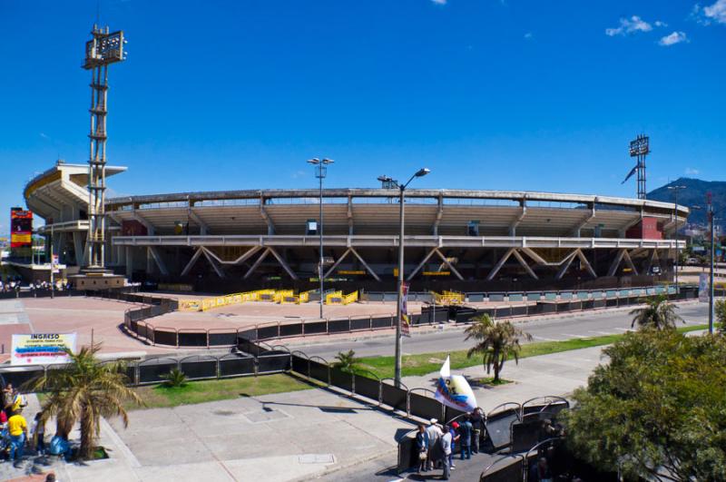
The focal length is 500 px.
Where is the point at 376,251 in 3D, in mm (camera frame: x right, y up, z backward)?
(1672, -1383, -63938)

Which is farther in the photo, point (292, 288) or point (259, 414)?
point (292, 288)

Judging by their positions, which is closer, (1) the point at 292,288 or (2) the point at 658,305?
(2) the point at 658,305

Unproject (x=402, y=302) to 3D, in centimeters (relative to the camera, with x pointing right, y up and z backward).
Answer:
(148, -231, -1884)

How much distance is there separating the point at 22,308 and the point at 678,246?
81335 millimetres

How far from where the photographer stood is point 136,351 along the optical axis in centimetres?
2580

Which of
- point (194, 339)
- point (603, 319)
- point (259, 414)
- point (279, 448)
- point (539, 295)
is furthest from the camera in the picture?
point (539, 295)

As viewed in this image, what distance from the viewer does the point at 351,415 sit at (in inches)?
672

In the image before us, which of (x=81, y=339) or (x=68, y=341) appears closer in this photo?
(x=68, y=341)

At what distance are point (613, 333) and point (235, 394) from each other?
88.4 ft

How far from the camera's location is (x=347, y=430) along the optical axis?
1552 cm

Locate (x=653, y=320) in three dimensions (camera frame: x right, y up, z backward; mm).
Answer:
(15720, -4316, -27203)

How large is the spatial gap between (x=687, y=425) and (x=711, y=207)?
24.7 m

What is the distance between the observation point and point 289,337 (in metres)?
30.5

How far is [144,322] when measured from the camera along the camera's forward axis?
102 feet

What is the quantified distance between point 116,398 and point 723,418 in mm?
12653

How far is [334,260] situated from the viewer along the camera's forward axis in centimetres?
6303

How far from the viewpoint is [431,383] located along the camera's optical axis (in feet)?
68.4

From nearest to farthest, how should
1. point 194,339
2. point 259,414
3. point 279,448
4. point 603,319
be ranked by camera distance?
1. point 279,448
2. point 259,414
3. point 194,339
4. point 603,319

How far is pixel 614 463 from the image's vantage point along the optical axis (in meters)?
8.78

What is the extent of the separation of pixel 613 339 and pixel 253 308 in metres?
28.7

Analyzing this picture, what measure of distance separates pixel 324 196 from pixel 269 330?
27895mm

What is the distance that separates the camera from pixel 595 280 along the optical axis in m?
63.0
